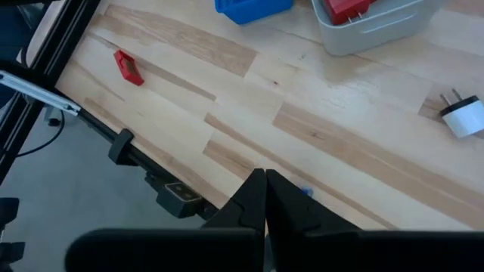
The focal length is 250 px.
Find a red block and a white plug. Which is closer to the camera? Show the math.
Red block: at (125, 61), depth ≈ 42.8 cm
White plug: at (463, 113), depth ≈ 25.1 cm
Compare the depths: 25.1 < 42.8
Closer: white plug
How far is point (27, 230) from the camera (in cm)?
173.1
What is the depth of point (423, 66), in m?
0.294
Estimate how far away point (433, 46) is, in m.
0.294
